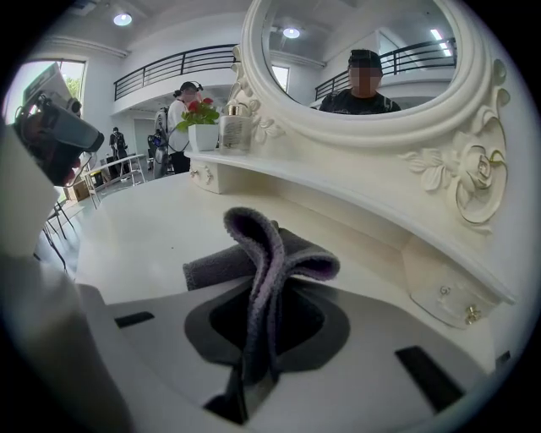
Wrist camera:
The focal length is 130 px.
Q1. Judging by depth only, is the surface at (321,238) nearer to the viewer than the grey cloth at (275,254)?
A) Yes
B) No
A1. B

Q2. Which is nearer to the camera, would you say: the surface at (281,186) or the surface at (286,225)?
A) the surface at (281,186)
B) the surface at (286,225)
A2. B

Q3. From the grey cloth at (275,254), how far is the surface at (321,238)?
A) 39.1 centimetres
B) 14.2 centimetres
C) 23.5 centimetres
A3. B

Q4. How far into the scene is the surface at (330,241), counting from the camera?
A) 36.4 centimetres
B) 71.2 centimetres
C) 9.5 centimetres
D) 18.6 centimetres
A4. D

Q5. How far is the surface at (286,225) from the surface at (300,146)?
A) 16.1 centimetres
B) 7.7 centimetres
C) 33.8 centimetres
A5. A

